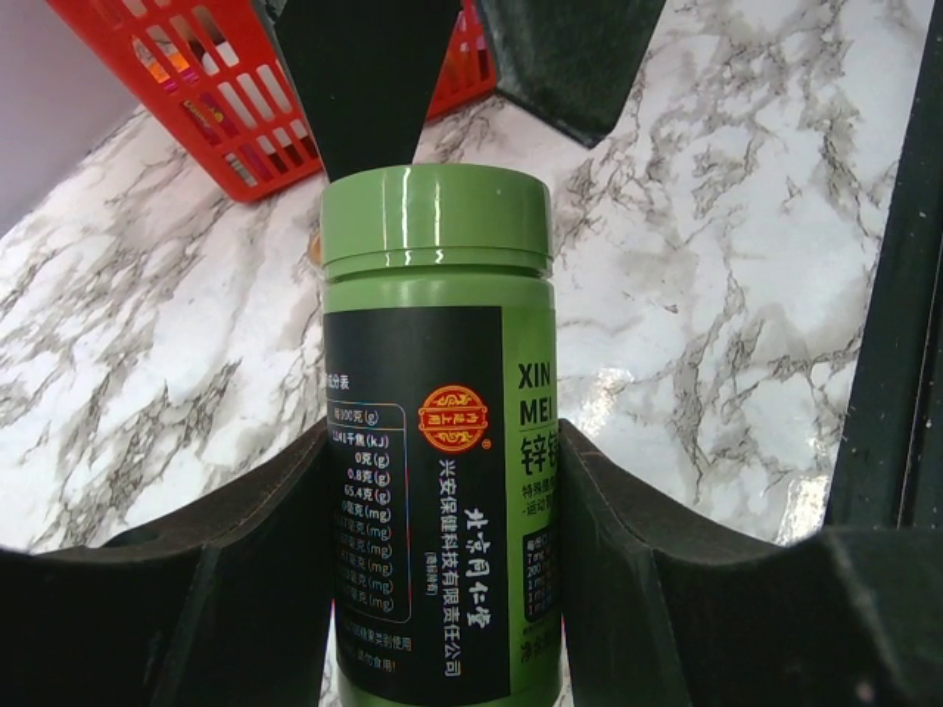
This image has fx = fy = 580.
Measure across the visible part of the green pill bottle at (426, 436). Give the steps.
True size: about 4.4 cm
Endpoints: (330, 440), (555, 433)
Size in pixels = sqrt((555 - 330)^2 + (440 - 433)^2) = 225 px
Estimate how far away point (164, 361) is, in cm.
42.6
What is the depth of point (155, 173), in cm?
54.8
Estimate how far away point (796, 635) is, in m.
0.039
